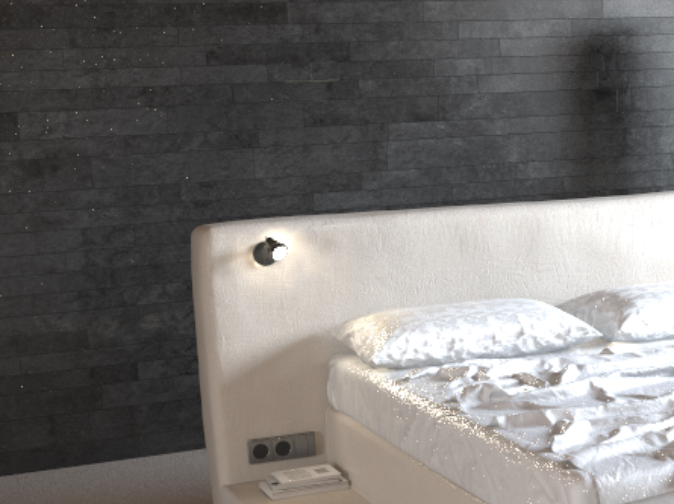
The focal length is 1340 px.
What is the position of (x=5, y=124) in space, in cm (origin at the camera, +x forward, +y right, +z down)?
(583, -139, -53)

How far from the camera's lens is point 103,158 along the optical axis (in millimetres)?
5964

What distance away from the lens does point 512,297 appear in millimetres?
5001

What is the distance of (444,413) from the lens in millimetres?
3733

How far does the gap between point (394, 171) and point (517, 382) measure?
248 cm

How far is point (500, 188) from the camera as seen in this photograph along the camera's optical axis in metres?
6.57

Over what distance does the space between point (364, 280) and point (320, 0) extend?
6.15 ft

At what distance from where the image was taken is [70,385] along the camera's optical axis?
5.98 m

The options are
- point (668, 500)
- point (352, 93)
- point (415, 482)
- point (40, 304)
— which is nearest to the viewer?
point (668, 500)

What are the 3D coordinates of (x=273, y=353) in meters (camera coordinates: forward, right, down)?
(4.75, -0.22, 0.36)

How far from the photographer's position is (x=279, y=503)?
442 centimetres

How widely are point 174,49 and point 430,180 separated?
135cm

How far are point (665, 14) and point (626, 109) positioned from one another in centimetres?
53

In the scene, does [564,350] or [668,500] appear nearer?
[668,500]

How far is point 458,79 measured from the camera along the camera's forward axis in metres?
6.46

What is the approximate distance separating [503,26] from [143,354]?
7.62 feet

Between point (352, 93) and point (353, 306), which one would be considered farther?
point (352, 93)

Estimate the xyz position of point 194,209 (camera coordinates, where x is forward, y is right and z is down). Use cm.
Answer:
(611, -63, -19)

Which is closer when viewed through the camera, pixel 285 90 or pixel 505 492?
pixel 505 492

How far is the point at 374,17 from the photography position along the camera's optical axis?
631 centimetres

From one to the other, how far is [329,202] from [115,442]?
1467 mm

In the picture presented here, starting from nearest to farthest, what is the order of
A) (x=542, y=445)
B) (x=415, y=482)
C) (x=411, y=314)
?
(x=542, y=445) < (x=415, y=482) < (x=411, y=314)

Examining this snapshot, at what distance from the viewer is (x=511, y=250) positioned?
4.99 meters
